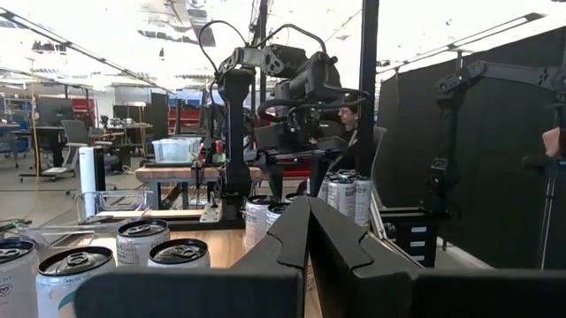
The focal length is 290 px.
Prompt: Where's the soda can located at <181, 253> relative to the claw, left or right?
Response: left

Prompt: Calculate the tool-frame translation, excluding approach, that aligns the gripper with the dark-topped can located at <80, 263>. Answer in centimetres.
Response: left by 18.8 centimetres, then down by 11.2 centimetres

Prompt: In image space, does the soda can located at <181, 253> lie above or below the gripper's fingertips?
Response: below

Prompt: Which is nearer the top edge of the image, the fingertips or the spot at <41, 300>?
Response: the fingertips

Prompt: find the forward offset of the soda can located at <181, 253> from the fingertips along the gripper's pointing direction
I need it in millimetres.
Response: 135 millimetres

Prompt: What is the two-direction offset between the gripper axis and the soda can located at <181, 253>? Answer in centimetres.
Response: left by 11.2 centimetres, then down by 12.5 centimetres

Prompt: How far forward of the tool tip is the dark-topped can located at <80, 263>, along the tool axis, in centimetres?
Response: 10.3 centimetres

